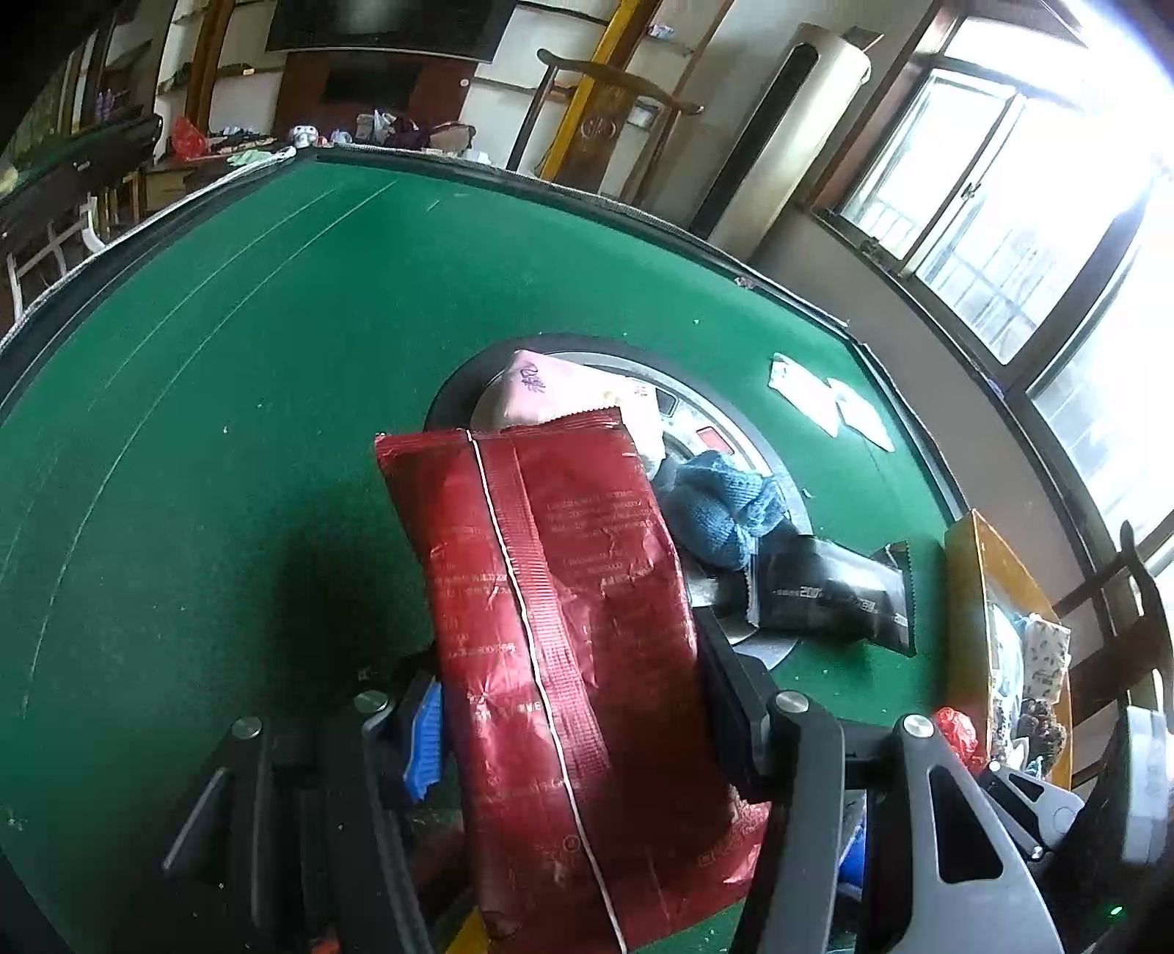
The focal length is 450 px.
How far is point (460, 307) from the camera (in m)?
0.263
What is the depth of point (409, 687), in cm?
8.4
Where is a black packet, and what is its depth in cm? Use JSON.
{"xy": [817, 588], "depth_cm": 19.0}
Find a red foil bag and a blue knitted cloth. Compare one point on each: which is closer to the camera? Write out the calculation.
Red foil bag: pixel (609, 836), depth ≈ 7.7 cm
Blue knitted cloth: pixel (719, 508), depth ≈ 18.8 cm
Depths: 7.7 < 18.8
Closer: red foil bag
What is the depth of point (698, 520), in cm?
18.8
